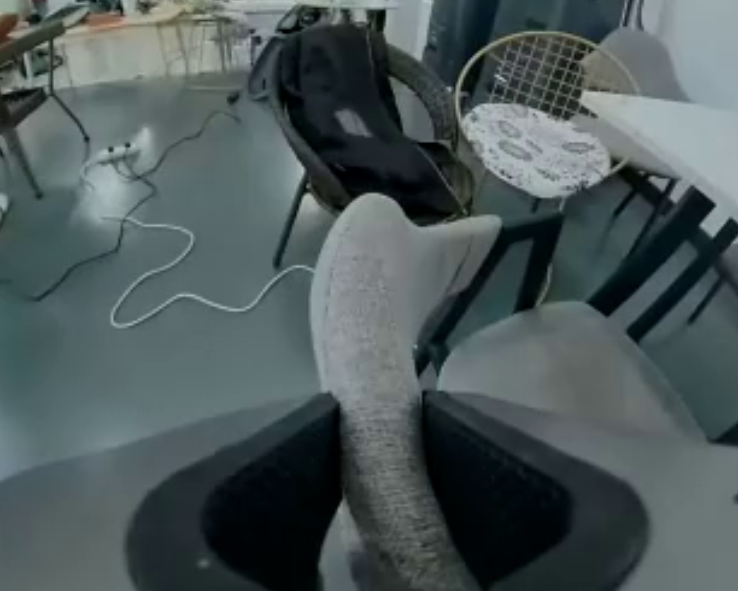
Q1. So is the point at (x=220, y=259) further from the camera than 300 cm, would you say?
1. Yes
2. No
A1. 2

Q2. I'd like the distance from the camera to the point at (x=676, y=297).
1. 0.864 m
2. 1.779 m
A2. 1

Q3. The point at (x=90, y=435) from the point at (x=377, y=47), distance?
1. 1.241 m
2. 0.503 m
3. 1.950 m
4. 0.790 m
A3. 1

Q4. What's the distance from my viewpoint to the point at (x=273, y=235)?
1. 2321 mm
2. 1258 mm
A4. 2

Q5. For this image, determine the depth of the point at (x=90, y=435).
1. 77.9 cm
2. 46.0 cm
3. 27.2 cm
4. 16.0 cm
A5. 1

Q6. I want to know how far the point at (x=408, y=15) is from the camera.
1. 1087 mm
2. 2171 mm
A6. 2

